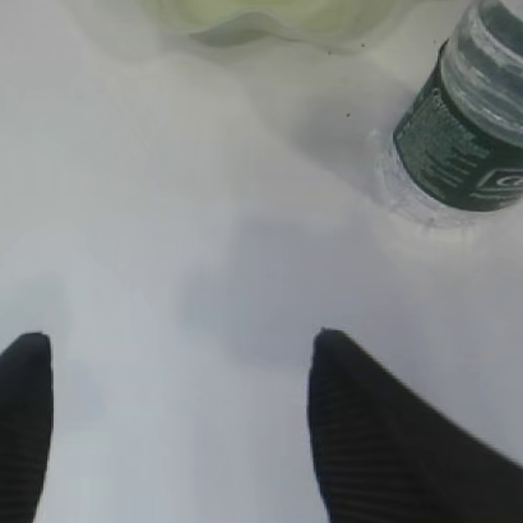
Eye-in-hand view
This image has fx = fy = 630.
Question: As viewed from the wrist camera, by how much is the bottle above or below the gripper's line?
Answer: 2.2 cm up

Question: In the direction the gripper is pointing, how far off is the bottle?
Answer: 10.9 cm

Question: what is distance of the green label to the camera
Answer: 23.4 cm

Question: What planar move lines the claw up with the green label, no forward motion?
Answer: 10.9 cm right and 0.3 cm up

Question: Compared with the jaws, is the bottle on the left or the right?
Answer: Right

